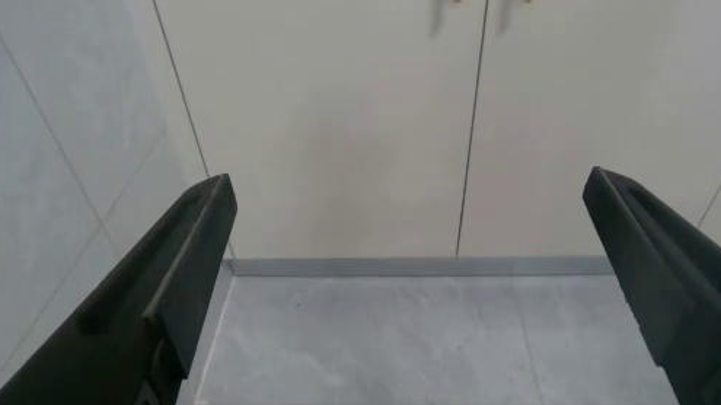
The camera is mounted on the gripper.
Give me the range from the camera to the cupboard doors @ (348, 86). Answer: 60.1 centimetres
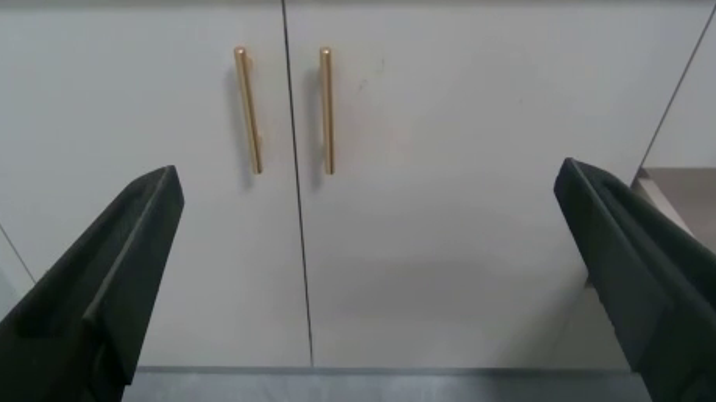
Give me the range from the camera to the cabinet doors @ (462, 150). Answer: 53.6 centimetres
